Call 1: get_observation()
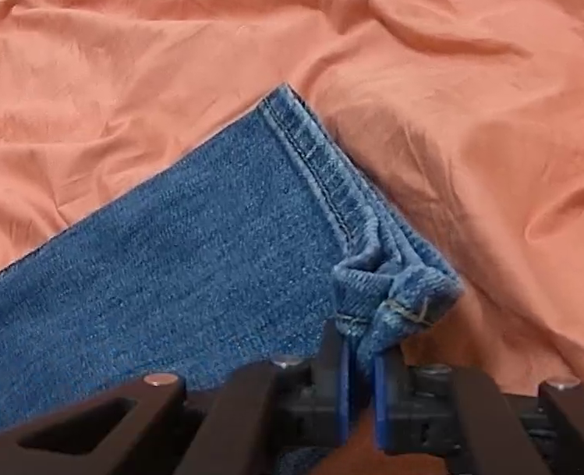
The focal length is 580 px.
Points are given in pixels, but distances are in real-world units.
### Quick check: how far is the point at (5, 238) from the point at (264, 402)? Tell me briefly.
~31.5 cm

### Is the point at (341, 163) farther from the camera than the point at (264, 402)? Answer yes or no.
yes

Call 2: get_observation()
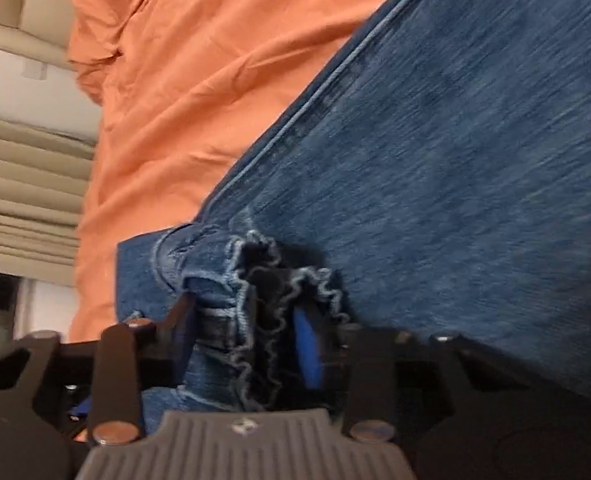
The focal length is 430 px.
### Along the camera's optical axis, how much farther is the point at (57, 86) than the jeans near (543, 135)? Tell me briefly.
by 133.1 cm

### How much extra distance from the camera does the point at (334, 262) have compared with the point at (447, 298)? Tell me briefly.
4.3 cm behind.

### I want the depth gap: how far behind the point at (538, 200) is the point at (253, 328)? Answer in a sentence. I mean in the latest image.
I'd say 4.1 cm.

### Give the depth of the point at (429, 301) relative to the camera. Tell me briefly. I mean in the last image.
Approximately 11.6 cm.

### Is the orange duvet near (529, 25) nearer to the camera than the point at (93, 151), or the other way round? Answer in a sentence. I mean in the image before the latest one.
The orange duvet near (529, 25) is nearer.

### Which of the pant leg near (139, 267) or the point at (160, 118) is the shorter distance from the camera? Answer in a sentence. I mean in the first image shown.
It looks like the pant leg near (139, 267) is nearer.

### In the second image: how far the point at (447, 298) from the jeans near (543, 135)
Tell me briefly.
About 4.8 cm apart.

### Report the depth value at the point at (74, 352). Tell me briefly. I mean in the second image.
About 8.2 cm from the camera.

